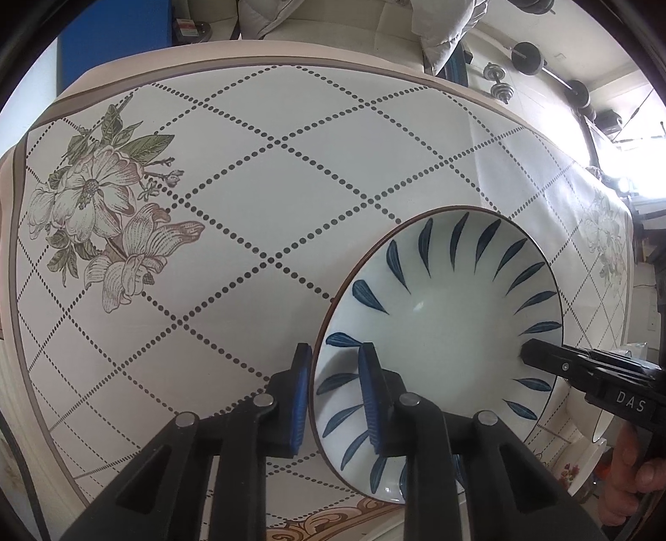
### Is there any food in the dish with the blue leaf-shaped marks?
No, that dish is empty.

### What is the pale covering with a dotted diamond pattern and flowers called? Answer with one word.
Tablecloth

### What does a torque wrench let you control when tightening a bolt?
How much turning force is applied

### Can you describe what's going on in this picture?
A dark gripper with two fingers is at the edge of a white dish decorated with blue strokes, on a table with a floral, diamond-patterned cover. Another gripper, marked DAS, reaches in from the right with a hand behind it. In the background there is a pale sofa and some gym weights on the floor.

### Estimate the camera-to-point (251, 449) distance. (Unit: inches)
2.1 inches

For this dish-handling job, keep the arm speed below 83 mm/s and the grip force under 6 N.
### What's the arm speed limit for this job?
The arm speed must stay below 83 mm/s.

